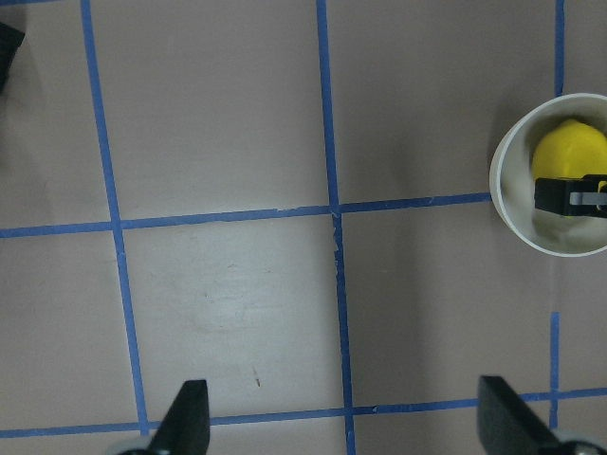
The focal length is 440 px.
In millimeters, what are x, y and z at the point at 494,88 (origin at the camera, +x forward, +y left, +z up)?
(462, -198, 148)

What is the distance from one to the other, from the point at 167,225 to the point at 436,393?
1.196ft

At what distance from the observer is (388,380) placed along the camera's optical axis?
1.678 ft

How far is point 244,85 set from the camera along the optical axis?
1.510ft

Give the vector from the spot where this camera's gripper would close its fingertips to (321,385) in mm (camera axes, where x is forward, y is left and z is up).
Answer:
(352, -5, -124)

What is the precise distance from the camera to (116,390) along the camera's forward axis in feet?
1.681

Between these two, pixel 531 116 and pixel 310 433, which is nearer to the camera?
pixel 531 116

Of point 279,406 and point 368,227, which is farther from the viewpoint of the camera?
point 279,406

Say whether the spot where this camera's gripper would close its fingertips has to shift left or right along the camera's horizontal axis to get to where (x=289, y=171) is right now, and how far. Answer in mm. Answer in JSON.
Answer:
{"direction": "left", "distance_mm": 30}

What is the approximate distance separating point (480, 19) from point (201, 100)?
0.300 meters

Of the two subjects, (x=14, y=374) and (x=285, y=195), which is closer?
(x=285, y=195)

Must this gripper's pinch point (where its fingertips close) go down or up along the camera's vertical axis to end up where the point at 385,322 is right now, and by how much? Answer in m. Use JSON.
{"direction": "down", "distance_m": 0.049}

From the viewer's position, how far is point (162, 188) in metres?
0.477

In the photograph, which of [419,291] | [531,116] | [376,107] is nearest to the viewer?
[531,116]

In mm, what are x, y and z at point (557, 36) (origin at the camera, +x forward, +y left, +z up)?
(454, -260, 200)

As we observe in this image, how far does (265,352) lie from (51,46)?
0.398 meters

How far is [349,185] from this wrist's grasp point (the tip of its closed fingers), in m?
0.335

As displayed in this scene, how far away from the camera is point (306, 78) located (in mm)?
459

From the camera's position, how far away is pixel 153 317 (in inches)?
19.64

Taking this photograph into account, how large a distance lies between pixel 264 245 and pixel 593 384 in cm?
41.8

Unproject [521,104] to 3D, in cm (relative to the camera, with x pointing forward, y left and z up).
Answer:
(46.5, -22.7, 13.2)

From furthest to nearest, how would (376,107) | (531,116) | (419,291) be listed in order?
(419,291), (376,107), (531,116)

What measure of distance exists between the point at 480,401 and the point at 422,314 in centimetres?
36.6

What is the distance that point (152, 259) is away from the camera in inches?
19.23

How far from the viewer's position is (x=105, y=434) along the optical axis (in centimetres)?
52.1

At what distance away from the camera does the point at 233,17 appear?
0.450m

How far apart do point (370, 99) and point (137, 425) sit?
1.504 feet
